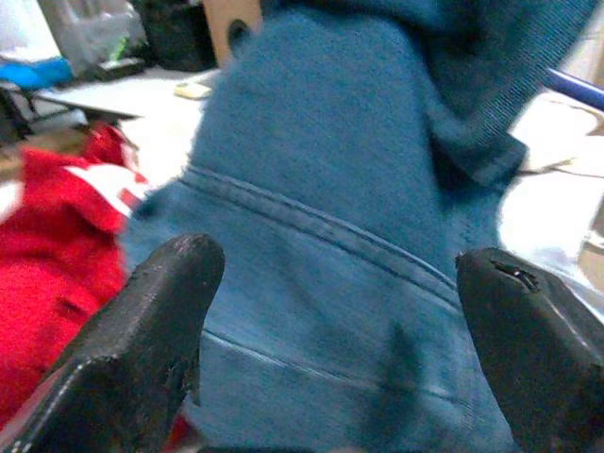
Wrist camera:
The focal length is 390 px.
Input: Is point column 547, row 262 nearer than 600 mm to the camera or not? True or false?
Output: true
Input: Which is nearest the camera out of point column 515, row 410 and point column 215, row 174?
Output: point column 515, row 410
Input: I'm trying to figure out if point column 146, row 401 or point column 467, row 293 is closer to the camera. Which?
Output: point column 146, row 401
Input: What is the distance between the camera and point column 173, row 326?
Output: 71 mm
Input: Find the distance between point column 331, row 211 and the camera.
Output: 130 mm
Input: how far is point column 467, row 293 from point column 215, row 174 in real life
Output: 92 mm
Input: Could you tell me how far apart point column 146, row 401 and point column 173, row 326 really are?
Output: 13 mm
